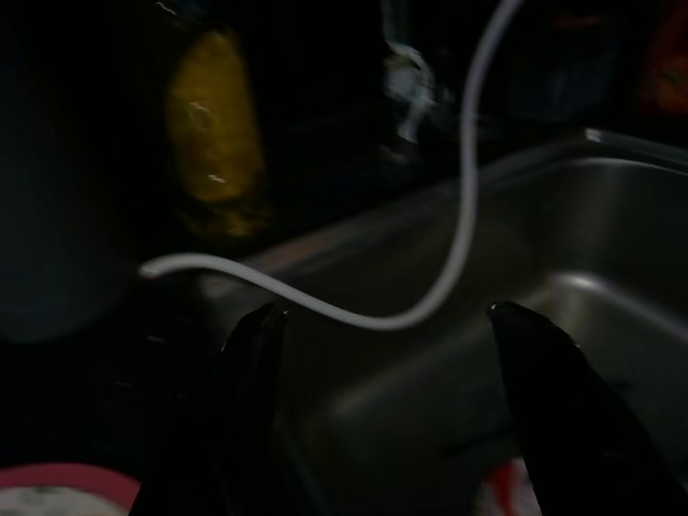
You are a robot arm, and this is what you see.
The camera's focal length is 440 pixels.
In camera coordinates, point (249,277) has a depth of 35.5 cm.
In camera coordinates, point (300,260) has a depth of 39.0 cm.
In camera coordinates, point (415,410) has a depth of 47.2 cm.
